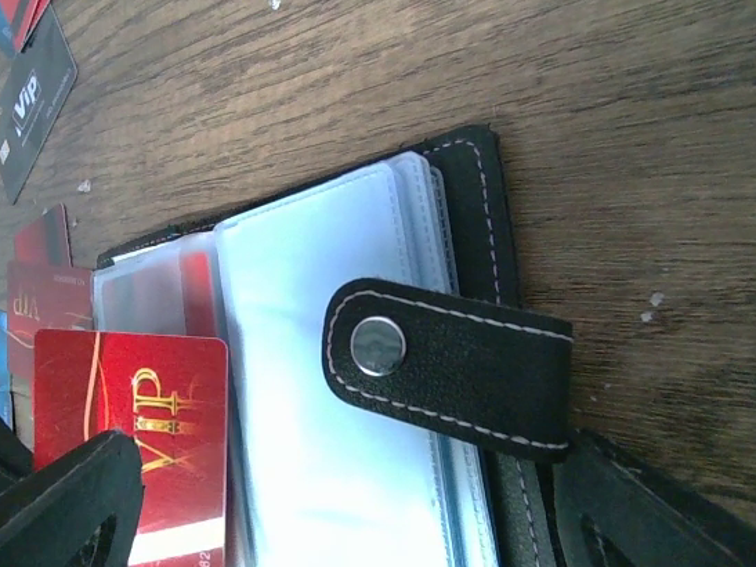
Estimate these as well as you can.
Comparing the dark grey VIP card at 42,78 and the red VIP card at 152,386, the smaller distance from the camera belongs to the red VIP card.
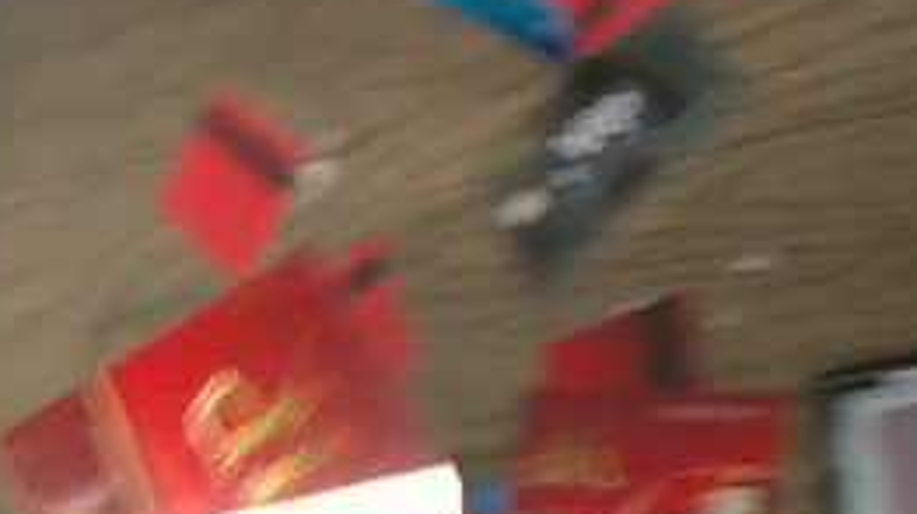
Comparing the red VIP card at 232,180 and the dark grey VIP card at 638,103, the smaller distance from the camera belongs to the dark grey VIP card.
